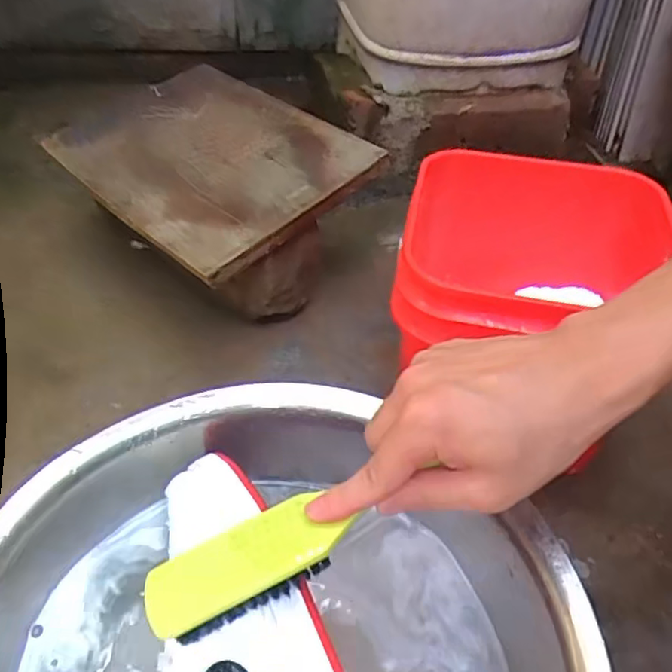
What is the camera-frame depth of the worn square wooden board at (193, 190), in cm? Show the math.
Opposite edges: (40, 142), (387, 153)
True span across the view ~ 34.8 cm
Span in pixels = sqrt((387 - 40)**2 + (153 - 142)**2) = 347 px
Focal length ~ 600 px
Depth = focal length * true span / span in pixels = 600 * 34.8 / 347 = 60.2 cm
